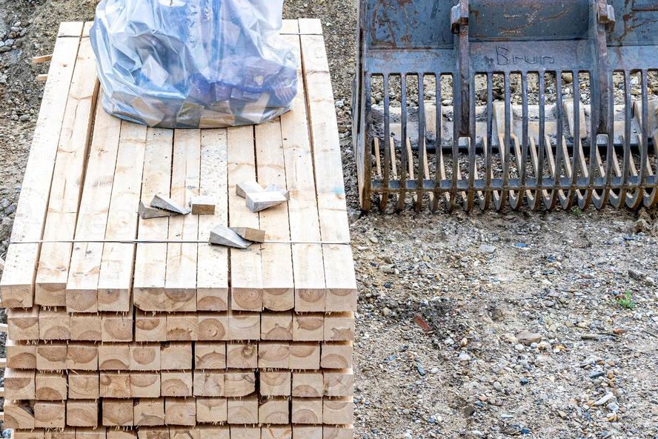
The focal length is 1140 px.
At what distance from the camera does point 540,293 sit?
23.0 feet

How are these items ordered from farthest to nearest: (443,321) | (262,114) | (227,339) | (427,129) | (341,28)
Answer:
(341,28) > (427,129) > (443,321) > (262,114) > (227,339)

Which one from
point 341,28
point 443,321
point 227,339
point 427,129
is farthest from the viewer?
point 341,28

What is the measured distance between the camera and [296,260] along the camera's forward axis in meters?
4.44

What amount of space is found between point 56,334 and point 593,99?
4388mm

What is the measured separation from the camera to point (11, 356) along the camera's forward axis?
4.31 metres

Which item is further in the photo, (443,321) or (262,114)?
(443,321)

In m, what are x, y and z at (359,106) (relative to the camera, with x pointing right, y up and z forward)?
(0.20, 0.78, 7.87)

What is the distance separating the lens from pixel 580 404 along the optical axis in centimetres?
605

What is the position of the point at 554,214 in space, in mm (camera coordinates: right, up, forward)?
(1535, 32, 7847)

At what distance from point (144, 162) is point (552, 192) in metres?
3.52

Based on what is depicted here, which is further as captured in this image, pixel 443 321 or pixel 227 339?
pixel 443 321

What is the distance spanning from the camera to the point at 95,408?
173 inches

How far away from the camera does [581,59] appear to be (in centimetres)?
747

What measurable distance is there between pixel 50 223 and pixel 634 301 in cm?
380

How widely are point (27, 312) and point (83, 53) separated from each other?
2336mm

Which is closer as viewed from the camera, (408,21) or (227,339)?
(227,339)

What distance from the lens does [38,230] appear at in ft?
15.0

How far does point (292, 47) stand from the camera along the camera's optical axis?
575cm

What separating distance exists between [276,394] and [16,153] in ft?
15.7

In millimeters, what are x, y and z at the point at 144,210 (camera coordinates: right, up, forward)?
(-771, 39, 4728)

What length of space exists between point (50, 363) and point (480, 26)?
4132 mm

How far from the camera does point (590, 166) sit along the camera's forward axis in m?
7.63
